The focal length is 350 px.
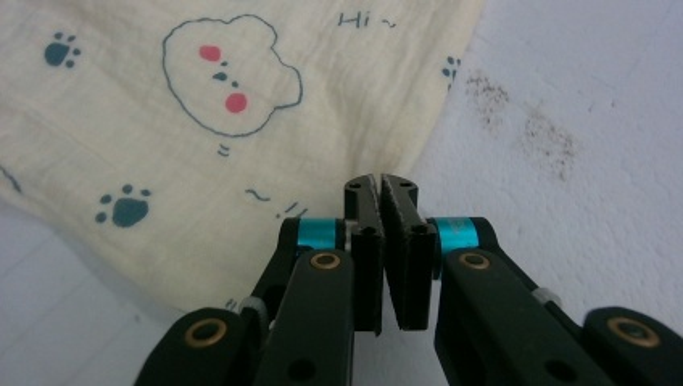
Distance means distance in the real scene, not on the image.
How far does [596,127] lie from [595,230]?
43mm

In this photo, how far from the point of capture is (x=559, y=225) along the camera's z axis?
0.117 meters

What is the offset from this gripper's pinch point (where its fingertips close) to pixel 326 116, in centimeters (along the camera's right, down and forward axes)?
(-1.4, -3.5, 1.8)

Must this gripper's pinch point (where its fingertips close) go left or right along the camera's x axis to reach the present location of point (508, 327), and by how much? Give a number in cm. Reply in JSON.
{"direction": "right", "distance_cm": 1.6}

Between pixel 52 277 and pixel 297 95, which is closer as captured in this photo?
pixel 52 277

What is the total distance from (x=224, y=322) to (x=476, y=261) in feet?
0.158

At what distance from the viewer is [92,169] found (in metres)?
0.119

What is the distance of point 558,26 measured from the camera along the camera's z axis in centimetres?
15.4

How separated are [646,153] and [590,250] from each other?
49 millimetres

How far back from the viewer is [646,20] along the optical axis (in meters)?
0.158

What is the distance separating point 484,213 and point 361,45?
0.273ft

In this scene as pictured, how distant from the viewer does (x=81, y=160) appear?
0.120 m

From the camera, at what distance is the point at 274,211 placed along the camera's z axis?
11.6 centimetres

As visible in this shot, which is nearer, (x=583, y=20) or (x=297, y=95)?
(x=297, y=95)

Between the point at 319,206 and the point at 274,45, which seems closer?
the point at 319,206

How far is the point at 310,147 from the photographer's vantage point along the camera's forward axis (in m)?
0.125

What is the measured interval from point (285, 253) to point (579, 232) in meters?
0.100

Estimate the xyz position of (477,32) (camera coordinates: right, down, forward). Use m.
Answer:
(0.059, -0.069, 0.151)

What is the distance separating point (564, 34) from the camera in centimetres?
15.3

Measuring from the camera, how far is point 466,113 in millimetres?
134

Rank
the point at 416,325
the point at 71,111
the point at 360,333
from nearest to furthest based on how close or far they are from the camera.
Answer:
the point at 416,325
the point at 360,333
the point at 71,111

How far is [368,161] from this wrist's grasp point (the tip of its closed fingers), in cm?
2.1

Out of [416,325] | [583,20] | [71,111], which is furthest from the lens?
[583,20]

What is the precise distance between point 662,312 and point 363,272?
101 millimetres

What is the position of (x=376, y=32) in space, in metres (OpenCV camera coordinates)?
(0.015, -0.068, 0.148)

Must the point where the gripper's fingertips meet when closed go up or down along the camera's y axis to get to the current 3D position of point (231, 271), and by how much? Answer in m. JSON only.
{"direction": "down", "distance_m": 0.018}

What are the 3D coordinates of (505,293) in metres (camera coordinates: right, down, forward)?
(0.028, 0.017, 0.060)
